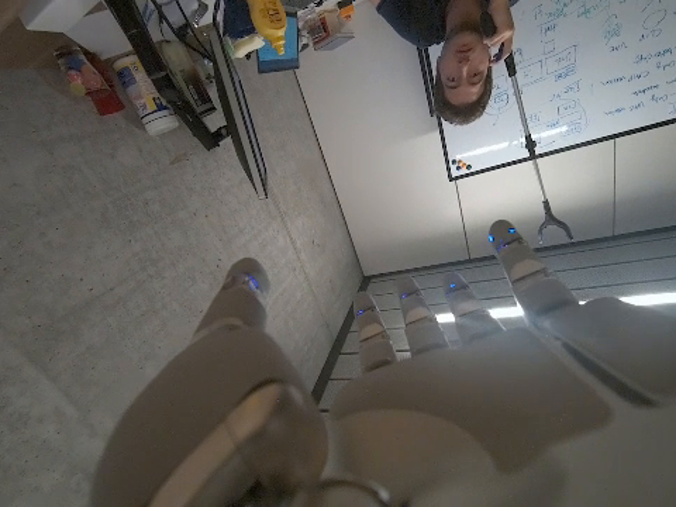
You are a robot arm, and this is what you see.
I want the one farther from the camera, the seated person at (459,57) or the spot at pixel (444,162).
The spot at pixel (444,162) is the farther one.

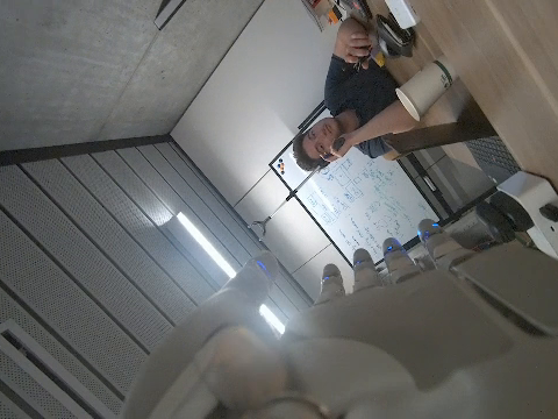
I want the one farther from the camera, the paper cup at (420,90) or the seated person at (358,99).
The seated person is the farther one.

